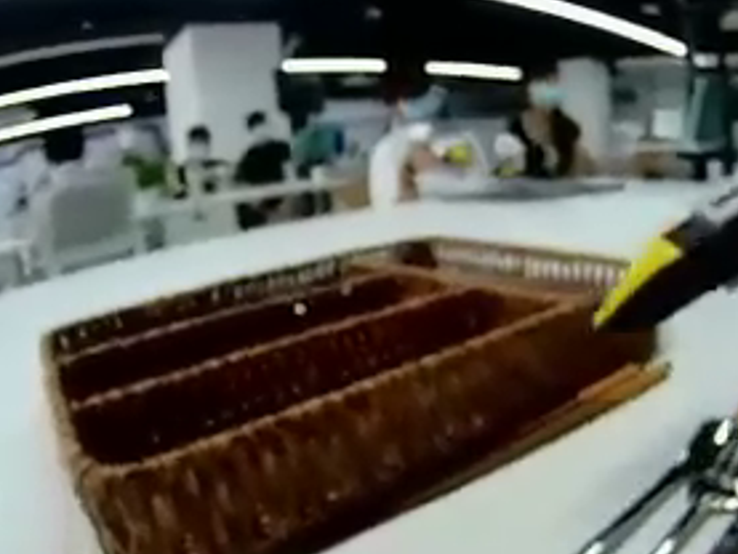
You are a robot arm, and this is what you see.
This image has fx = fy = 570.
farther from lens, pixel (203, 510) or pixel (243, 107) - Pixel (243, 107)
range to pixel (696, 499) - 180 mm
depth reading for pixel (227, 547) - 172 mm
sensor-to-pixel (41, 113) distance - 4227 mm
pixel (560, 257) distance from lens - 410 mm
pixel (646, 235) depth (from camera) - 738 mm
